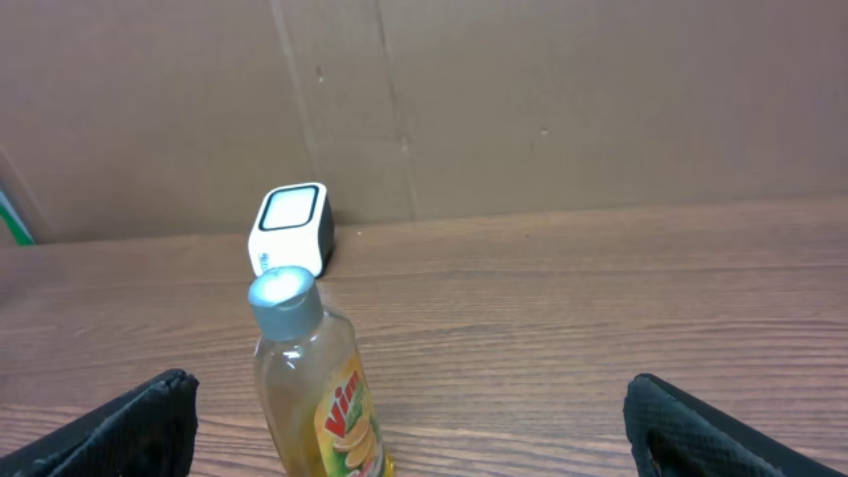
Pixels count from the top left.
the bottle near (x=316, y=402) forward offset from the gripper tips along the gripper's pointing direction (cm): 8.2
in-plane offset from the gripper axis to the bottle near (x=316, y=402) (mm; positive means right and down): -51, 87
